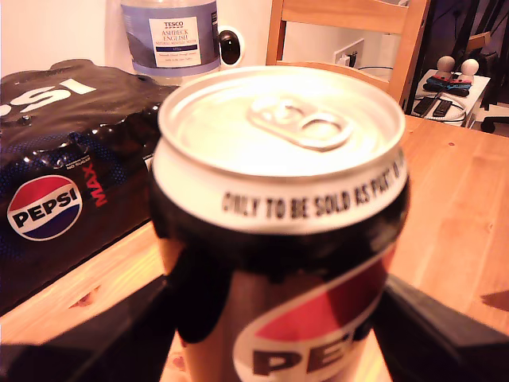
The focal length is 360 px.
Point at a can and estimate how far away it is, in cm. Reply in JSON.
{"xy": [280, 178], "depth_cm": 6.0}
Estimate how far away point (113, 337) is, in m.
0.083
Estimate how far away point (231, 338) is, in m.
0.082
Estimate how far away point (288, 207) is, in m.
0.062
